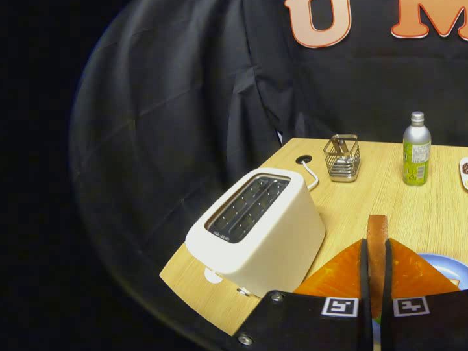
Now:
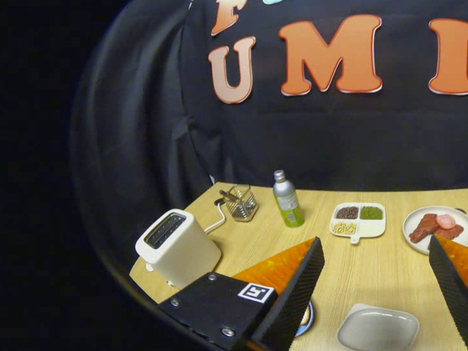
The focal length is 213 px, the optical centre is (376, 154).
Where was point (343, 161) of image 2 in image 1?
[455, 115]
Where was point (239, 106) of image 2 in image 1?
[329, 50]
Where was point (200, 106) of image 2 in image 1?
[271, 56]
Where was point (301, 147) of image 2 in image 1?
[409, 97]
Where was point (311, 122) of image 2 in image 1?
[425, 70]
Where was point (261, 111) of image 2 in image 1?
[360, 55]
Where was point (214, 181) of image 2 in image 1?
[284, 138]
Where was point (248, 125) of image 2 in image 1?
[340, 72]
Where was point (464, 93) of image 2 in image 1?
out of view
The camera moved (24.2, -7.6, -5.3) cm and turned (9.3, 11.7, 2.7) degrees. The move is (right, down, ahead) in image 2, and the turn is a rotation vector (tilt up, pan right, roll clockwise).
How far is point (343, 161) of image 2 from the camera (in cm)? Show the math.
In image 1: (455, 115)
Lens distortion: too large to triangulate
Depth ≈ 77.9 cm
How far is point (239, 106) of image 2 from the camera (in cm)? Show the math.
In image 1: (329, 50)
Lens distortion: too large to triangulate
Depth ≈ 72.4 cm
